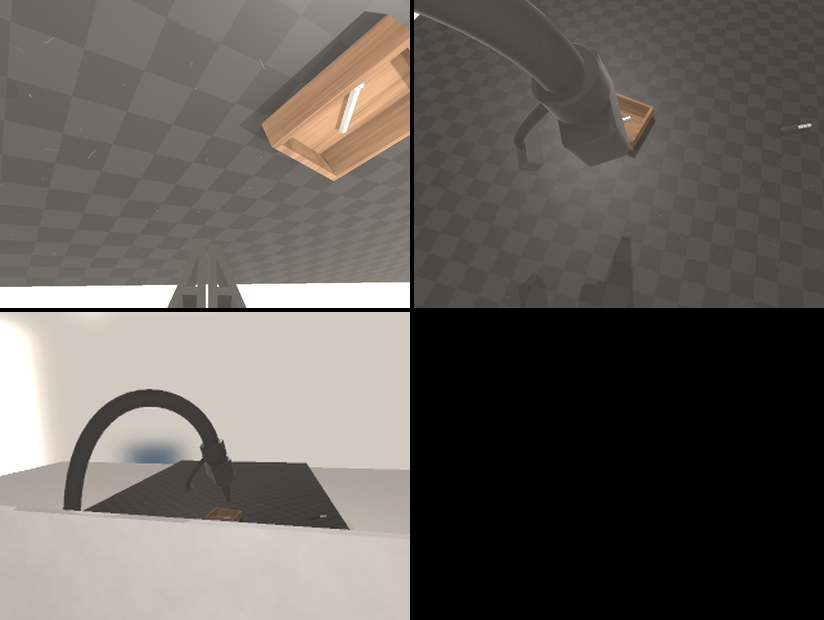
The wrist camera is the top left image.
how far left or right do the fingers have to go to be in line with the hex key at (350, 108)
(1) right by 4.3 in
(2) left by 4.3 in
(1)

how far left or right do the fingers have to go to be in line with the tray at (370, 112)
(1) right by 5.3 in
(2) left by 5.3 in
(1)

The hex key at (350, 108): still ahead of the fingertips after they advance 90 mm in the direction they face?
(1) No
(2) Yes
(2)

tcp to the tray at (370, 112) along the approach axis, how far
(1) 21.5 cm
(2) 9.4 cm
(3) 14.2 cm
(3)

